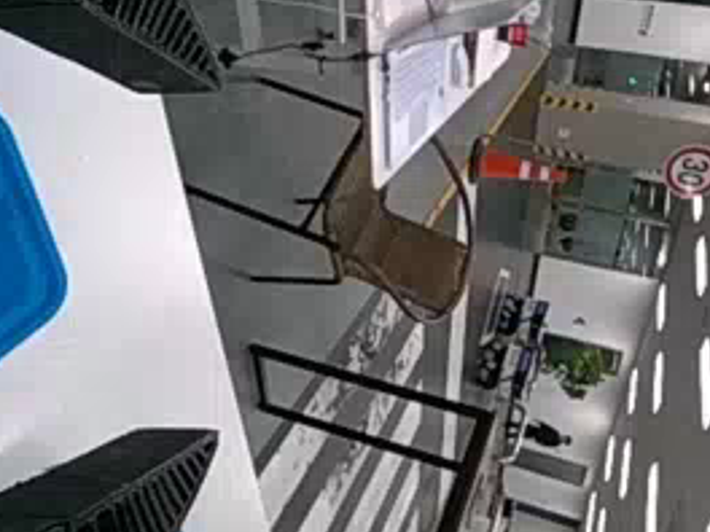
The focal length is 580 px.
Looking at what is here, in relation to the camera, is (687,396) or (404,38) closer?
(404,38)

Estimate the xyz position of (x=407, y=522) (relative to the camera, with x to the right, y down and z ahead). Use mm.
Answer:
(529, 2537, 5723)

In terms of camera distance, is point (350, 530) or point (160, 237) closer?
point (160, 237)

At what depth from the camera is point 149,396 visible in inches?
23.32

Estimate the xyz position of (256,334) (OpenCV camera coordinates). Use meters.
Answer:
(-0.371, 0.267, 2.338)

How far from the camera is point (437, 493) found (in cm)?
682.3

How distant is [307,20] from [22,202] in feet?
6.446

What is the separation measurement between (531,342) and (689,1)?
5722mm

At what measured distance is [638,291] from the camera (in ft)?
31.290

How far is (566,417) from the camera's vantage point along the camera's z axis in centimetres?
931.2

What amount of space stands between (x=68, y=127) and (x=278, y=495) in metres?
2.642

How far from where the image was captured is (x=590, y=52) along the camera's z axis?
30.103 ft

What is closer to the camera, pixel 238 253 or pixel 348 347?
pixel 238 253

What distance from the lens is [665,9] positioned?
27.273ft

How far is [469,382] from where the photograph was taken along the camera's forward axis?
7760 mm

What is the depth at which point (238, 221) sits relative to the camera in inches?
82.58

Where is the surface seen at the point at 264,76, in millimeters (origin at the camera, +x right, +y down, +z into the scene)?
(-294, -636, 1997)

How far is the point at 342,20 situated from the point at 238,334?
1.227 metres

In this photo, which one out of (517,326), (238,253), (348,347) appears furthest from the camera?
(517,326)

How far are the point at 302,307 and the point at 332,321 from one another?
0.356 m

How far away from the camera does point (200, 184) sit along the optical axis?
71.32 inches

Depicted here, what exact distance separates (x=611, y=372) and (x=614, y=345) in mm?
471

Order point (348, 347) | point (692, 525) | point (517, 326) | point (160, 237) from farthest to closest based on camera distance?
1. point (517, 326)
2. point (692, 525)
3. point (348, 347)
4. point (160, 237)
